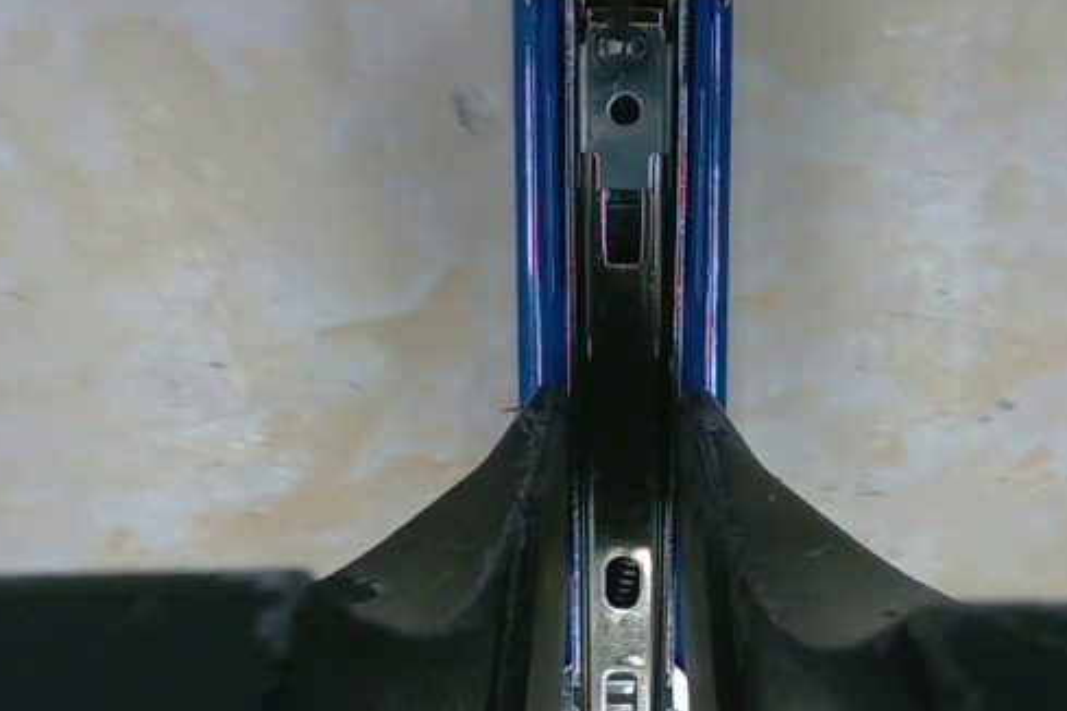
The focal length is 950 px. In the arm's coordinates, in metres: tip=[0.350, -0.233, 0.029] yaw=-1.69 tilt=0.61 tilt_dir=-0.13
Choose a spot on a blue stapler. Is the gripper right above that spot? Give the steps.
Blue stapler: pixel (618, 203)
Where the gripper would land: (626, 414)
Error right in the image ≈ -0.001 m
Error up in the image ≈ 0.037 m
Image right, in the arm's axes = (cos(yaw), sin(yaw)) = (cos(-1.69), sin(-1.69)) = (-0.119, -0.993)
Image up, in the arm's axes = (-sin(yaw), cos(yaw)) = (0.993, -0.119)
Move = error right × image right + error up × image up = -0.001 × (-0.119, -0.993) + 0.037 × (0.993, -0.119) = (0.037, -0.003) m
Goal = tip + move = (0.350, -0.233) + (0.037, -0.003) = (0.387, -0.236) m
Length of the move = √(0.037² + (-0.003)²) = 0.037 m
Lined up (within 0.02 m)? 0.037 ≥ 0.02, so no
